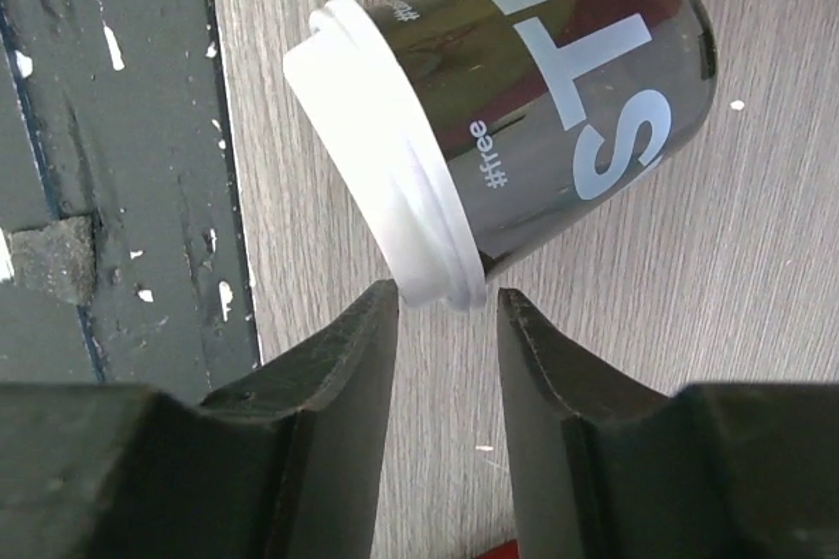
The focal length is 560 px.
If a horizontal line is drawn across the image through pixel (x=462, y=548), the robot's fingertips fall above it.
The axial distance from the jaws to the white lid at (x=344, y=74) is 11 mm.
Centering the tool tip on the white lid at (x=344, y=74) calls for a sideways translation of 19 mm to the left.
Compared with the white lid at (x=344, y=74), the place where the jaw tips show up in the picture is lower.
